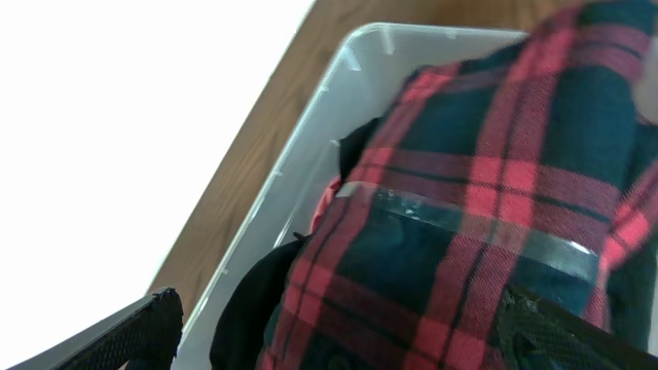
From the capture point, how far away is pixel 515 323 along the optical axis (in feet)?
0.260

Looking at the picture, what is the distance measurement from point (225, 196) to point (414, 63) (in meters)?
0.294

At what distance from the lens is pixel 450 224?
165 millimetres

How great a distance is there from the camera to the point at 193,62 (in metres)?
0.407

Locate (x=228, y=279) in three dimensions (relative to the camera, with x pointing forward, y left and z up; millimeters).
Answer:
(245, 75, -69)

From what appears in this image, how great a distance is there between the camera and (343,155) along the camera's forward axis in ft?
0.984

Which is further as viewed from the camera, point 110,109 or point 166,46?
point 166,46

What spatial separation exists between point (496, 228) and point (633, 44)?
111 millimetres

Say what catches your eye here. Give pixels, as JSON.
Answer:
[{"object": "plaid cloth", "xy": [494, 175]}]

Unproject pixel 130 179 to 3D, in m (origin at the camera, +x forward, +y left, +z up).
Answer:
(0.377, 0.228, 0.007)

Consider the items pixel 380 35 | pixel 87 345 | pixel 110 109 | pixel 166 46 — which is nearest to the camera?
pixel 87 345

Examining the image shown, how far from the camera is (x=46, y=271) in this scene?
0.328 m

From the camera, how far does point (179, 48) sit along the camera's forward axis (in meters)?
0.387

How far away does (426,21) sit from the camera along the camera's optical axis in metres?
0.453

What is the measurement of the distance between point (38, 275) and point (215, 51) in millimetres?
314

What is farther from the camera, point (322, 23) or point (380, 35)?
point (322, 23)

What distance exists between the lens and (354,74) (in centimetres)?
29.6

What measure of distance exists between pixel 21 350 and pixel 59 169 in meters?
0.186
